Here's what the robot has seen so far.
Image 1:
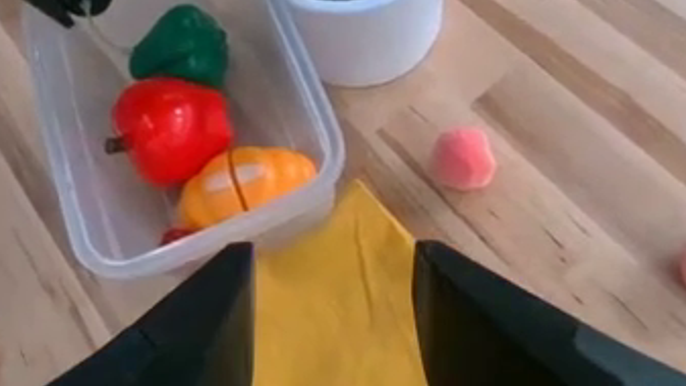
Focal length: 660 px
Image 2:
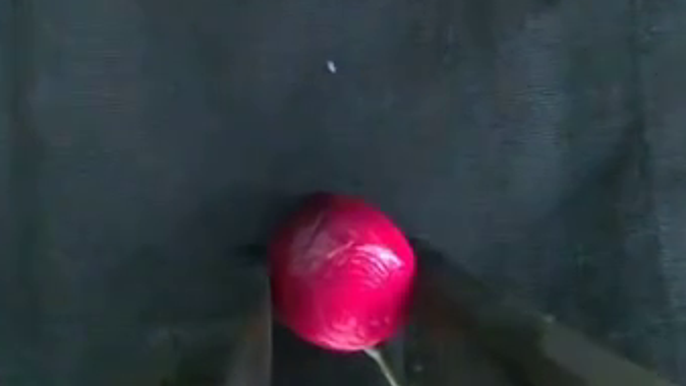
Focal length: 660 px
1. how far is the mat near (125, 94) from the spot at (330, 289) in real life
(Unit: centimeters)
4.7 cm
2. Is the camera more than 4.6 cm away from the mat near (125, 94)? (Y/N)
Y
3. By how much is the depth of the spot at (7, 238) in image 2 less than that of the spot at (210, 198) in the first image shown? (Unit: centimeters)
20.8 cm
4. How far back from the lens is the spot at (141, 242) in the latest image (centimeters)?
11.2 cm
